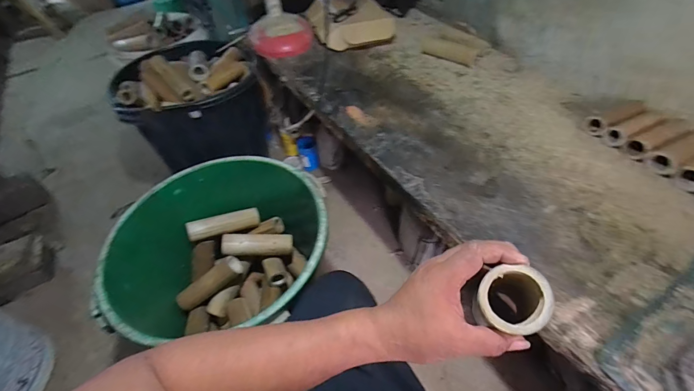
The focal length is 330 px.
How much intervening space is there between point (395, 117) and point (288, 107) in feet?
2.617

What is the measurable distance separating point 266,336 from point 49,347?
119.5 cm

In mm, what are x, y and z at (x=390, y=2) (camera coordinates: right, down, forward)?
(174, -765, 1313)

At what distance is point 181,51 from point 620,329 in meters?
1.406

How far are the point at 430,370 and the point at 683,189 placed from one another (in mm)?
754

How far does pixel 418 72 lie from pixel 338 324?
90.7 centimetres

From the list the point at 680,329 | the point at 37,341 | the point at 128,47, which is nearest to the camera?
the point at 680,329

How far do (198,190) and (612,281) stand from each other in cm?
88.2

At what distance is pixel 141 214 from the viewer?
2.381ft

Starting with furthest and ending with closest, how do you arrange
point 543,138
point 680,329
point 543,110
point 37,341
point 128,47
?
point 128,47
point 37,341
point 543,110
point 543,138
point 680,329

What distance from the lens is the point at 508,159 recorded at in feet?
2.551

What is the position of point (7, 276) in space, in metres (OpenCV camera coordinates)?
(-1.173, 0.281, 1.143)

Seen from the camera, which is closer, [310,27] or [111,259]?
[111,259]

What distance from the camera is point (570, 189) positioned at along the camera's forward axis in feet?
2.315

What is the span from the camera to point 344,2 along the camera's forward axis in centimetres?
116.4

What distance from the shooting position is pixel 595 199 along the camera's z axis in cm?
68.3

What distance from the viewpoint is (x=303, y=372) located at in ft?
0.973

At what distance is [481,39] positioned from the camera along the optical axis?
113.9cm

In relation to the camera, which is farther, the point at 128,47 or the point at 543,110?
the point at 128,47

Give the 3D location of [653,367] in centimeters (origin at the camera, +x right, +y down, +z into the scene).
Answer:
(42.9, 24.1, 46.3)

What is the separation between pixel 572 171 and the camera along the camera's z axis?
75.0cm

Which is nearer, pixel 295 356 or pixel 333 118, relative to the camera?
pixel 295 356

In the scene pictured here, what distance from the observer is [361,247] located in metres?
1.246
